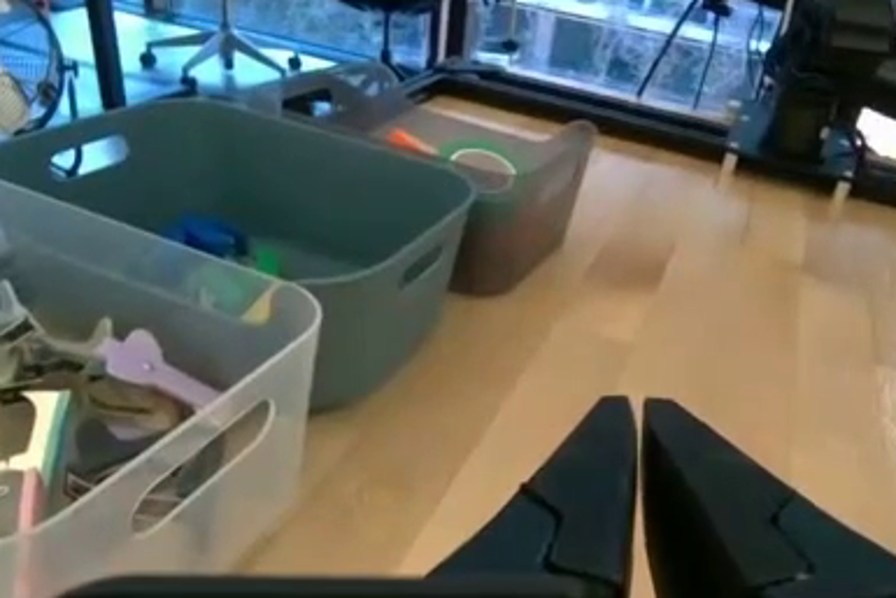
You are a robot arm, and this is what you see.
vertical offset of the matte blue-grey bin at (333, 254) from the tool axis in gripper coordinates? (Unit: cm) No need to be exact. 7 cm down.
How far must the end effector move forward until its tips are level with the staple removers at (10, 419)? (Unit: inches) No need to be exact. 5 in.
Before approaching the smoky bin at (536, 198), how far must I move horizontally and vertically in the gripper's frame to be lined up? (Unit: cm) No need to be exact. 3 cm to the left, then 4 cm down.
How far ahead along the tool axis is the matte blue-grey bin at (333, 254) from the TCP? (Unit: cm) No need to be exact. 33 cm.
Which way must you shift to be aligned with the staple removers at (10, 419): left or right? Left.
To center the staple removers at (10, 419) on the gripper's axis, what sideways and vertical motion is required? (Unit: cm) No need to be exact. 21 cm to the left, then 8 cm down.
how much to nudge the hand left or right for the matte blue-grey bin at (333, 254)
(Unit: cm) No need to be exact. 14 cm to the left.
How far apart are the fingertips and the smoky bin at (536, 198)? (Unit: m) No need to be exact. 0.34 m.
